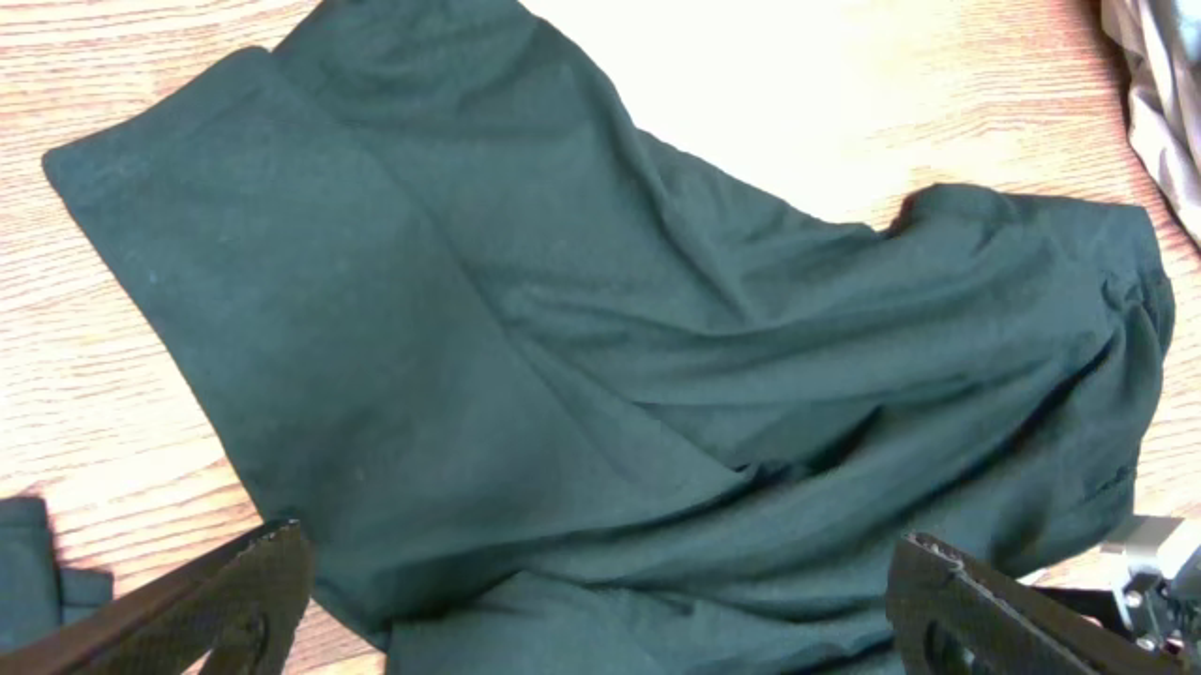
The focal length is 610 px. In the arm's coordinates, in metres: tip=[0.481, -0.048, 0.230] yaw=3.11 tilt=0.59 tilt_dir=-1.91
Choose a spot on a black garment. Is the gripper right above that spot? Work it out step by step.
Black garment: pixel (51, 597)
Going straight down, the gripper lands at: (513, 446)
Offset right in the image ~ -0.202 m
Offset up in the image ~ -0.065 m
Image right, in the arm's axes = (cos(yaw), sin(yaw)) = (cos(3.11), sin(3.11)) = (-1.000, 0.032)
Image up, in the arm's axes = (-sin(yaw), cos(yaw)) = (-0.032, -1.000)
Move = offset right * image right + offset up * image up = -0.202 * (-1.000, 0.032) + (-0.065) * (-0.032, -1.000) = (0.204, 0.059) m
New position = tip + move = (0.481, -0.048) + (0.204, 0.059) = (0.685, 0.011) m
Distance to move = sqrt(0.204**2 + 0.059**2) = 0.212 m
Lined up (within 0.02 m)? 0.212 >= 0.02, so no
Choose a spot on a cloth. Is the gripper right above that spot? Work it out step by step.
Cloth: pixel (607, 394)
Going straight down, the gripper lands at: (513, 446)
Offset right in the image ~ 0.050 m
Offset up in the image ~ 0.029 m
Image right, in the arm's axes = (cos(yaw), sin(yaw)) = (cos(3.11), sin(3.11)) = (-1.000, 0.032)
Image up, in the arm's axes = (-sin(yaw), cos(yaw)) = (-0.032, -1.000)
Move = offset right * image right + offset up * image up = 0.050 * (-1.000, 0.032) + 0.029 * (-0.032, -1.000) = (-0.051, -0.027) m
New position = tip + move = (0.481, -0.048) + (-0.051, -0.027) = (0.430, -0.075) m
Distance to move = sqrt((-0.051)**2 + (-0.027)**2) = 0.058 m
Lined up (within 0.02 m)? 0.058 >= 0.02, so no
